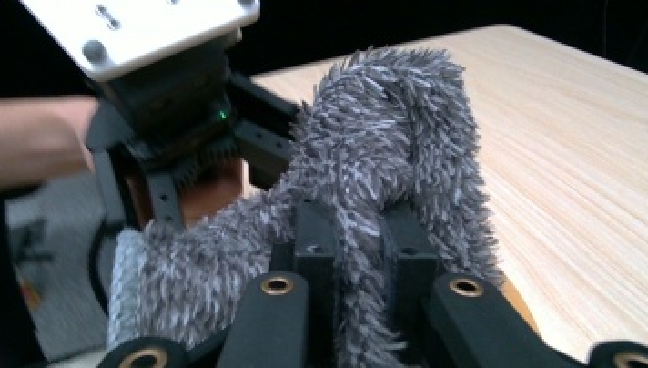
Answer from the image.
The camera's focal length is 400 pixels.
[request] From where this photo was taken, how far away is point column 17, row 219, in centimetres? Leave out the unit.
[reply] 133.5
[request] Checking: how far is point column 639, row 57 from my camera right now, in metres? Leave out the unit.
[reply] 1.363
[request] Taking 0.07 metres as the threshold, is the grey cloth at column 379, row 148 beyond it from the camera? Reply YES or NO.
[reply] YES
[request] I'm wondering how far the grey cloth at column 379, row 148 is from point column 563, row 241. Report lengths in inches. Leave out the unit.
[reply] 9.9
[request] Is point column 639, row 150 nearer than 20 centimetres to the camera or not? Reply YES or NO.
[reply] NO
